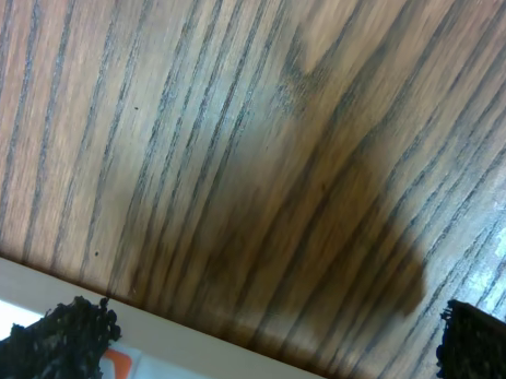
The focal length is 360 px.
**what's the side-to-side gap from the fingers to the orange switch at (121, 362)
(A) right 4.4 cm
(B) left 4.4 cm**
B

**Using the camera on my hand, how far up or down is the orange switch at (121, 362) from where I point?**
down 1.3 cm

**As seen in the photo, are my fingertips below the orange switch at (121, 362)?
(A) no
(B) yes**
A

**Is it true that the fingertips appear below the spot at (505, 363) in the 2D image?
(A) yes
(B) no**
B

